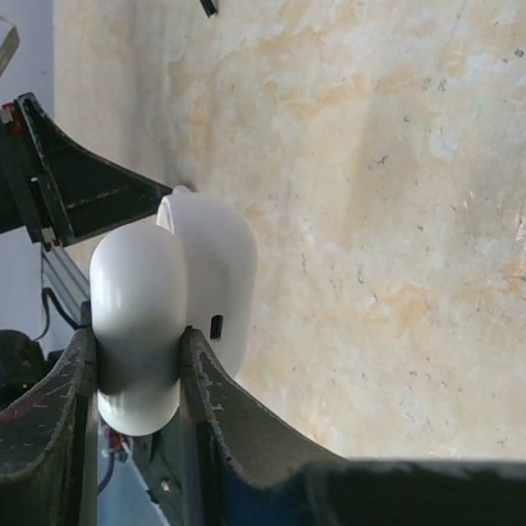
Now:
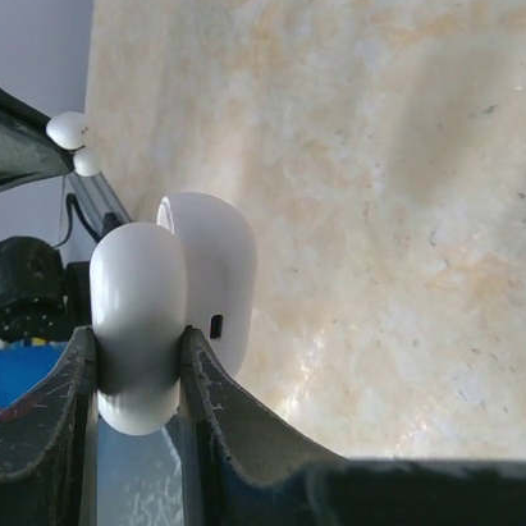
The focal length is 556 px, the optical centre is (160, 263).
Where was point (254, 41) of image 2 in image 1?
[191, 129]
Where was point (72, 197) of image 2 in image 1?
[48, 291]
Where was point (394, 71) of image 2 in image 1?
[305, 138]
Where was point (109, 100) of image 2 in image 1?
hidden
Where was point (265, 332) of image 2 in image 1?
hidden
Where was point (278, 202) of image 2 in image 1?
hidden
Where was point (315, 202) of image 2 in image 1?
[261, 261]
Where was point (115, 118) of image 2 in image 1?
hidden
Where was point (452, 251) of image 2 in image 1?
[377, 286]
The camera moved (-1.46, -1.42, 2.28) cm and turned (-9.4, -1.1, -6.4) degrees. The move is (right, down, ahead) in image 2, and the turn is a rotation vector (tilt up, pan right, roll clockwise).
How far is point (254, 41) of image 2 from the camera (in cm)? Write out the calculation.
Same point in image 1: (191, 129)
Lens distortion: small
With the camera's turn undone = (191, 129) rotated by (9.4, 1.1, 6.4) degrees = (225, 33)
Parallax in x = 225 − 254 = -29 px
Pixels from centre = 225 − 160 = 65 px
Depth = (focal length × move right − pixels from centre × move ahead) / parallax = (556 × (-1.46) − 65 × 2.28) / (-29) = (-811.76 − 148.2) / (-29) = -959.96 / (-29) = 33.1 cm
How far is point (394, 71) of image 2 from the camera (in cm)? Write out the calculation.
Same point in image 1: (305, 138)
Lens distortion: small
With the camera's turn undone = (305, 138) rotated by (9.4, 1.1, 6.4) degrees = (343, 56)
Parallax in x = 343 − 394 = -51 px
Pixels from centre = 343 − 160 = 183 px
Depth = (focal length × move right − pixels from centre × move ahead) / parallax = (556 × (-1.46) − 183 × 2.28) / (-51) = (-811.76 − 417.24) / (-51) = -1229 / (-51) = 24.1 cm
